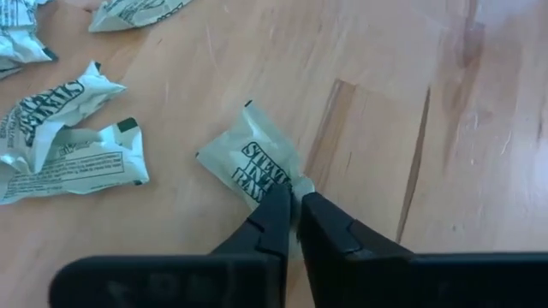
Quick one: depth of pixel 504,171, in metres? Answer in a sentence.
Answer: The picture puts pixel 504,171 at a depth of 0.122 meters.
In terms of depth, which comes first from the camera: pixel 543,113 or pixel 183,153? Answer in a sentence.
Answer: Of the two, pixel 543,113 and pixel 183,153, the one nearest the camera is pixel 183,153.
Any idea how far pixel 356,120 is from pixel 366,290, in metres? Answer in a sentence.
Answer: distance from pixel 356,120 to pixel 366,290 is roughly 0.084 meters
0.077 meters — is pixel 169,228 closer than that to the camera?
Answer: Nope
